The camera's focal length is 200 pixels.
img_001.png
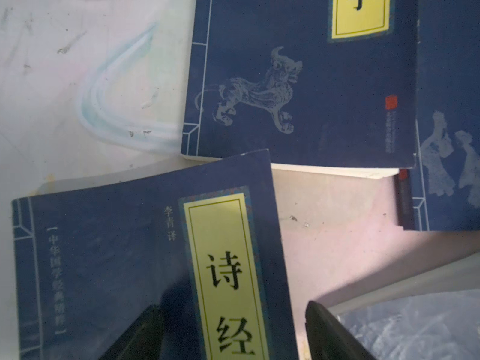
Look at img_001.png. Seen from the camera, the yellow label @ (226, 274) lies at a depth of 84 millimetres.
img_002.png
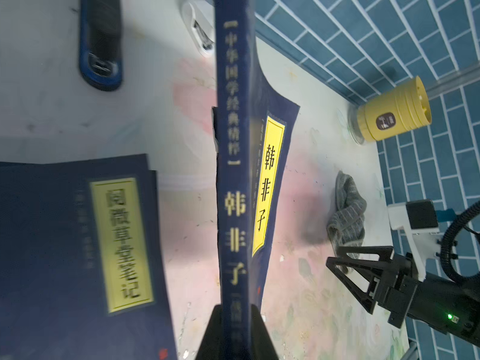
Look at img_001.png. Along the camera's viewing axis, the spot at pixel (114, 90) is 123 millimetres out.
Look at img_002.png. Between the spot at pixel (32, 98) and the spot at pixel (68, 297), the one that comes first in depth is the spot at pixel (68, 297).
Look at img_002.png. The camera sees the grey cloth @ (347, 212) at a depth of 443 millimetres.
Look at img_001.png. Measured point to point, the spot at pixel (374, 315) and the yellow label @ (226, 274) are 104 millimetres apart.
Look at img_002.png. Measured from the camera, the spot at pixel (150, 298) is 151 millimetres away.
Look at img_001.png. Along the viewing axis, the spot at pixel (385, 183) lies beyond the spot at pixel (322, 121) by 20 millimetres.
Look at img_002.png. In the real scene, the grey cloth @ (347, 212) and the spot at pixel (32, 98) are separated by 514 millimetres, point to point.
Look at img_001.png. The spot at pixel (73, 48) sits 125 millimetres from the camera.
